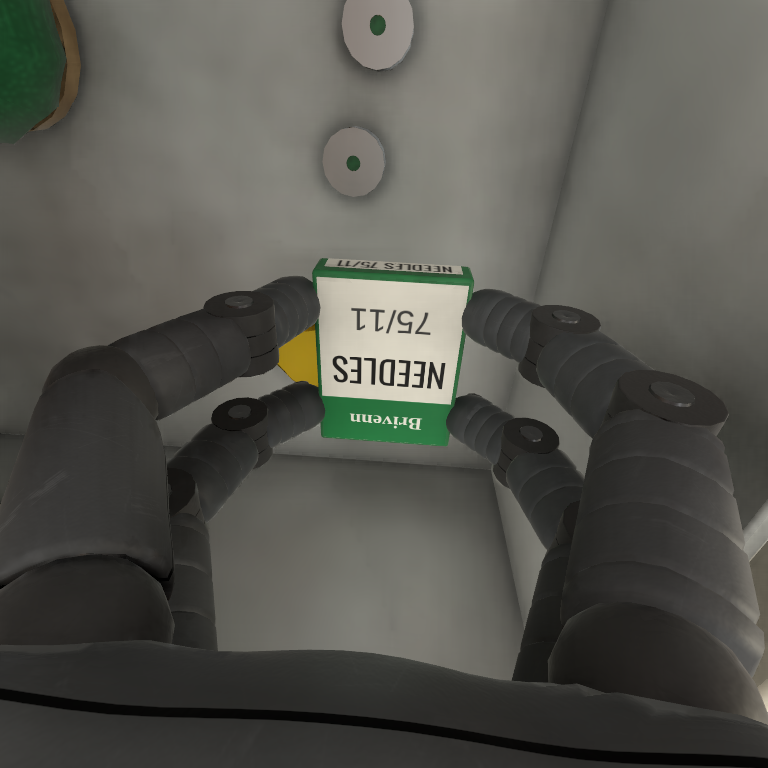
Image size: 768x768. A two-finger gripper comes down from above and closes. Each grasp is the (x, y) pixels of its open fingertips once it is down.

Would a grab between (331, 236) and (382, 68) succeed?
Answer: Yes

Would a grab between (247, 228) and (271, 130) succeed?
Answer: No

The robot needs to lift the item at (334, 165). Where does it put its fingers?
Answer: [[316, 112], [391, 206]]

